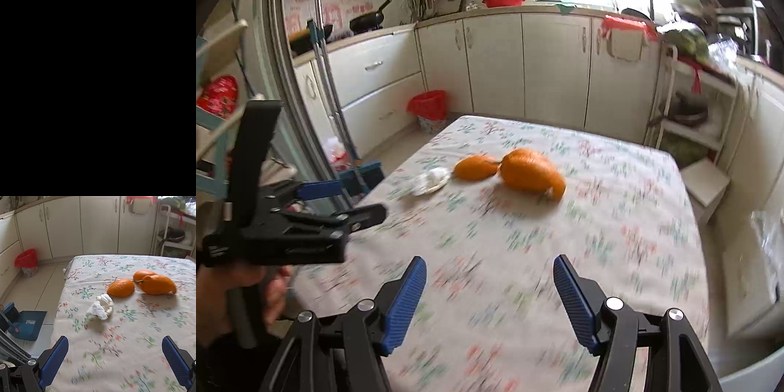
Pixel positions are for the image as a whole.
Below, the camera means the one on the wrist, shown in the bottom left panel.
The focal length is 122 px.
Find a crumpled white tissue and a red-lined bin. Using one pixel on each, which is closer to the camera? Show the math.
Crumpled white tissue: pixel (101, 307), depth ≈ 22.0 cm
Red-lined bin: pixel (26, 262), depth ≈ 91.7 cm
Depths: 22.0 < 91.7
Closer: crumpled white tissue
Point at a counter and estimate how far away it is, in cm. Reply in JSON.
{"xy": [194, 313], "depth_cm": 24.2}
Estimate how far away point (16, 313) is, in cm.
55.9
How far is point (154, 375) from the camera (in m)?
0.154
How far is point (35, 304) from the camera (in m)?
0.811
